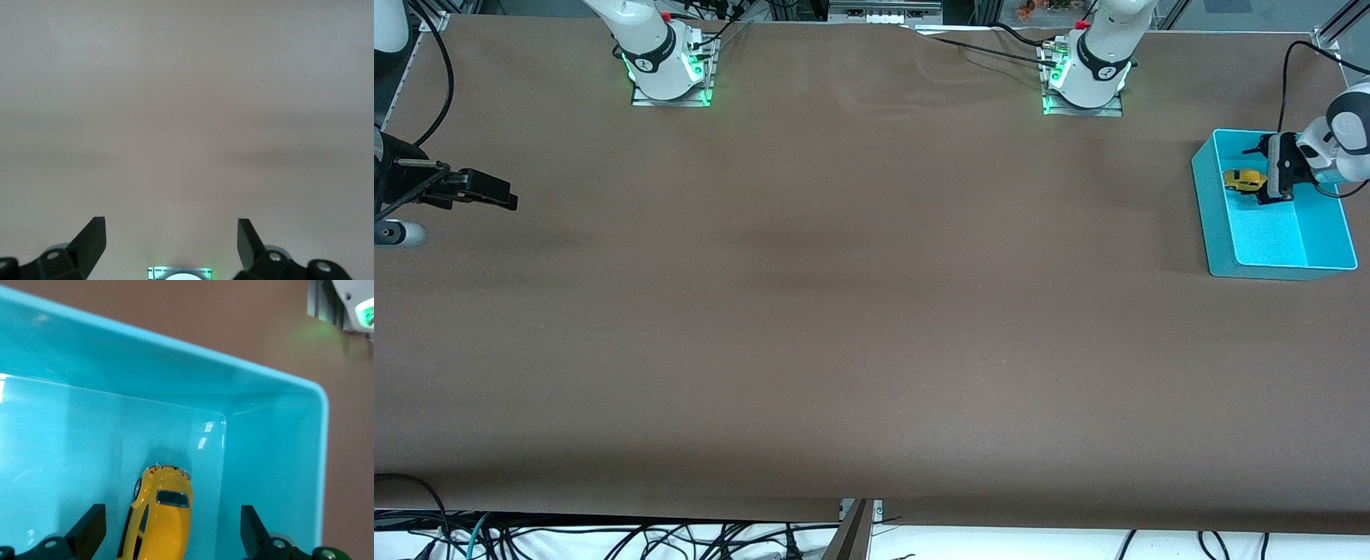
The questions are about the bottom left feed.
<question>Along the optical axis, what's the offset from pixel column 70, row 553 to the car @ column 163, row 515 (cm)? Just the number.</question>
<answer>6.0</answer>
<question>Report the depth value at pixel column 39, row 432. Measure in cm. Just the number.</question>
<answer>16.2</answer>
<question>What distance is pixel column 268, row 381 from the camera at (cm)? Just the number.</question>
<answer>13.5</answer>
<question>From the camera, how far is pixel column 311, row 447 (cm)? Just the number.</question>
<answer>14.4</answer>
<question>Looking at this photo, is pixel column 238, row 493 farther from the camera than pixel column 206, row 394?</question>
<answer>Yes.</answer>
